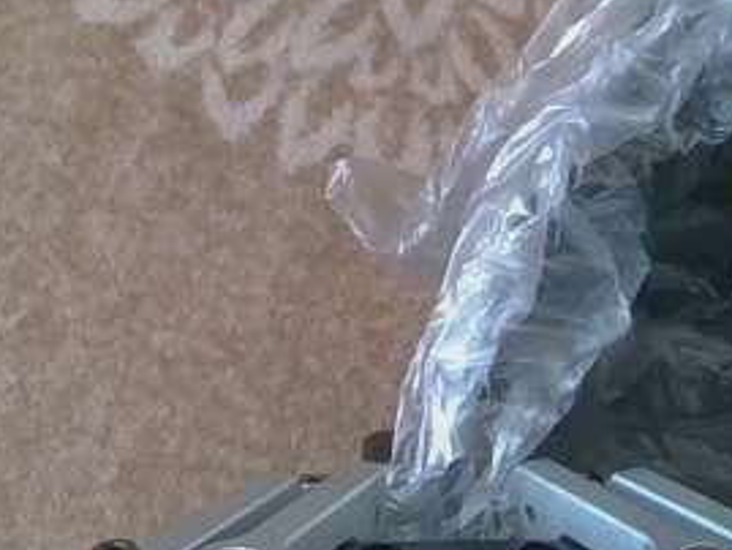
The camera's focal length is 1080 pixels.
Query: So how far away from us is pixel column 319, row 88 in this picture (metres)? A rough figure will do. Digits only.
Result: 0.55
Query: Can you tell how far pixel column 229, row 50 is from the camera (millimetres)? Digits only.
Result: 554
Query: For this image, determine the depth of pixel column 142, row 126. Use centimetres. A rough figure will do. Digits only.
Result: 53
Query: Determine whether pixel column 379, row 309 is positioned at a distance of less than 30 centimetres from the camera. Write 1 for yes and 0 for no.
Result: 0
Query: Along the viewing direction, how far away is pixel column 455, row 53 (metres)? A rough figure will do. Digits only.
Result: 0.57
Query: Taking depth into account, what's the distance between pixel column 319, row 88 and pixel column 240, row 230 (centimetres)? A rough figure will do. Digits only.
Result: 9
